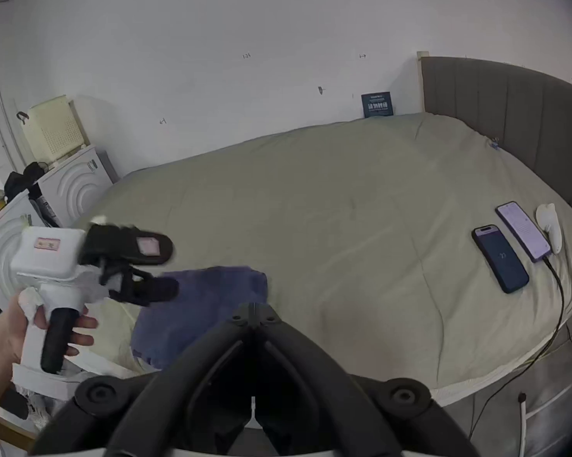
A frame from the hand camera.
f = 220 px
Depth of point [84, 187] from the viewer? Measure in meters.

1.009 m

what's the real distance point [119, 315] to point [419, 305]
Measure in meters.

0.551 m

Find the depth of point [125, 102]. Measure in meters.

1.017 m

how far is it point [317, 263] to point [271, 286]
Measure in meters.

0.089 m

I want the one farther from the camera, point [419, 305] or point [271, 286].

point [271, 286]

